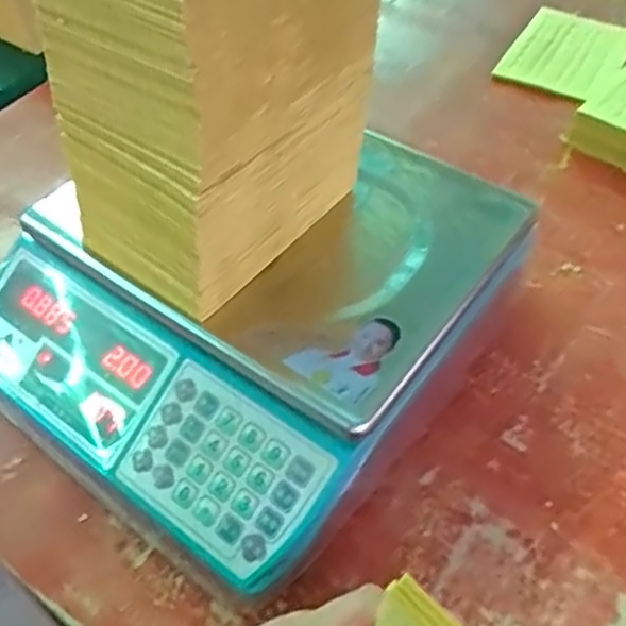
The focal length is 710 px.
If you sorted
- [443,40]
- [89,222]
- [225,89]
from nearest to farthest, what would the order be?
1. [225,89]
2. [89,222]
3. [443,40]

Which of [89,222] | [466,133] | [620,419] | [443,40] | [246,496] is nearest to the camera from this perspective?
[246,496]

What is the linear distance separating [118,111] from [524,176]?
0.420 metres

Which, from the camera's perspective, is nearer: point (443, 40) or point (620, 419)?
point (620, 419)

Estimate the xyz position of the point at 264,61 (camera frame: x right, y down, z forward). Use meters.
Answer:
(-0.025, -0.130, 0.364)

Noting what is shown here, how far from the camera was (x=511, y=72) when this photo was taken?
2.561 ft

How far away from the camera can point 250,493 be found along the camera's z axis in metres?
0.418

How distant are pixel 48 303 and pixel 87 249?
53 millimetres

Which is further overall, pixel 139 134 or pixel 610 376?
pixel 610 376

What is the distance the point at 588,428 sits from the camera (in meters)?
0.510

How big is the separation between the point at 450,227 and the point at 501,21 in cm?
50.8

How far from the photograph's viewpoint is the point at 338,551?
1.472ft

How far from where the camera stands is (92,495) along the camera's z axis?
0.475 m

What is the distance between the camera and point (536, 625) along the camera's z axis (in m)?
0.429

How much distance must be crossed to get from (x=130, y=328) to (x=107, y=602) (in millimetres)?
169

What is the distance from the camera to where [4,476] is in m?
0.482

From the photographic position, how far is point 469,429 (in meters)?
0.504

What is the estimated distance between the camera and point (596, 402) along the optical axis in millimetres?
524

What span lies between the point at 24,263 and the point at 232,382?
0.191 meters

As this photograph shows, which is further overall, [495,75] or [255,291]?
[495,75]

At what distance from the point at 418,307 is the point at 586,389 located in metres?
0.167

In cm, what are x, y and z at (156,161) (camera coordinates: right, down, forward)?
(-8.3, -8.1, 37.5)

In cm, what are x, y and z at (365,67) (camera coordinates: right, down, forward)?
(3.2, -15.2, 44.2)
